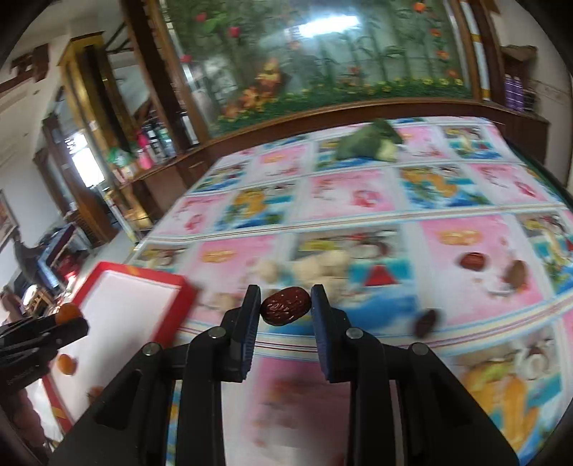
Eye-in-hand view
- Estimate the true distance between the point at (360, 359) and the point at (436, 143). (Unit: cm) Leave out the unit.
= 45.2
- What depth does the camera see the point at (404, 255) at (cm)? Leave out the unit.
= 18.5
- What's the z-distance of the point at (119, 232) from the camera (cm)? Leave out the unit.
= 286.8
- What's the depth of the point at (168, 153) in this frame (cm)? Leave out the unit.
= 145.7
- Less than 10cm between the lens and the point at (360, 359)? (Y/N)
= Y
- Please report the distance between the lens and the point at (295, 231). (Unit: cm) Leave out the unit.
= 26.4
